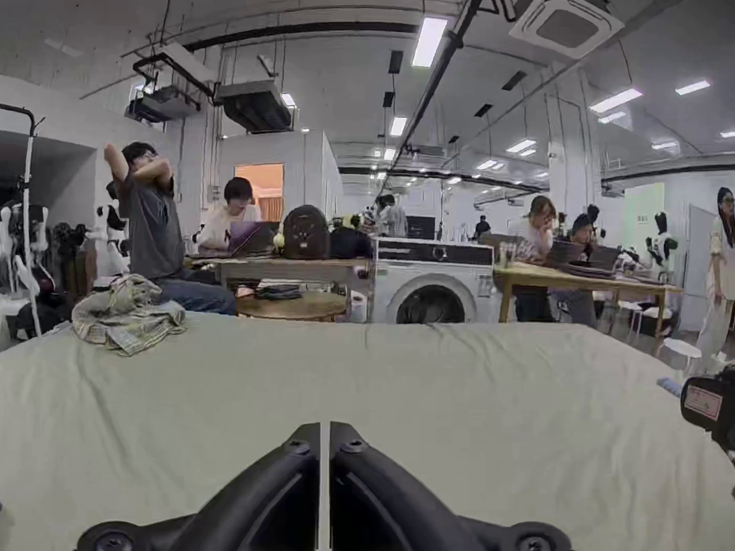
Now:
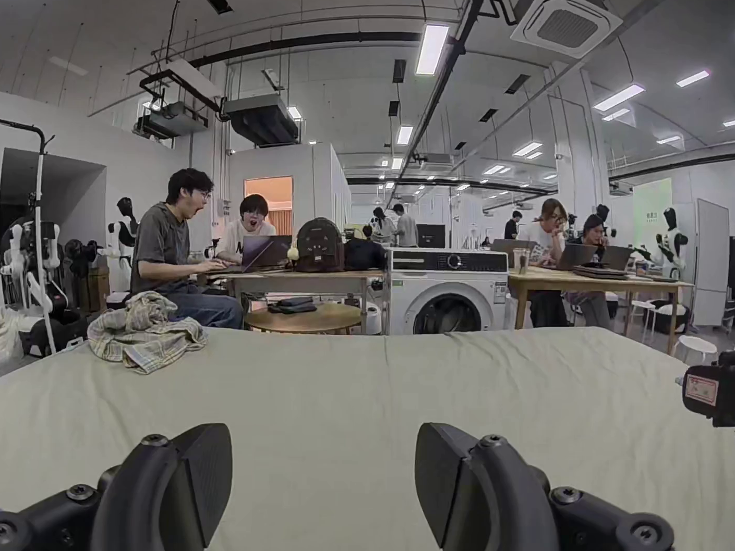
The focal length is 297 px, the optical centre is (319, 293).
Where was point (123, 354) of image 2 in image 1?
[106, 336]
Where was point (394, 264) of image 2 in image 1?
[380, 253]
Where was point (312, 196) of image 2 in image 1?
[302, 184]
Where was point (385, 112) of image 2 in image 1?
[380, 103]
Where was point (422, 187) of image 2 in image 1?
[414, 179]
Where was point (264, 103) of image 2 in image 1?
[257, 90]
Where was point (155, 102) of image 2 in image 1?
[148, 86]
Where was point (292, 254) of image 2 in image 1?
[278, 241]
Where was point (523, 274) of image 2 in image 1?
[508, 269]
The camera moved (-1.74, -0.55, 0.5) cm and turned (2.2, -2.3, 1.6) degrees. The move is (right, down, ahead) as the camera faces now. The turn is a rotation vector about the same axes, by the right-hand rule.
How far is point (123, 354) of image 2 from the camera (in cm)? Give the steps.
In image 1: (106, 336)
Lens distortion: too large to triangulate
Depth ≈ 65.3 cm
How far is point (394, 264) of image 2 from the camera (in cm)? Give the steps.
In image 1: (380, 253)
Lens distortion: small
Without the rotation = (380, 253) rotated by (-2.2, 2.3, -1.6) degrees = (391, 262)
Parallax in x = 391 - 394 = -3 px, too small to triangulate
Depth ≈ 132.6 cm
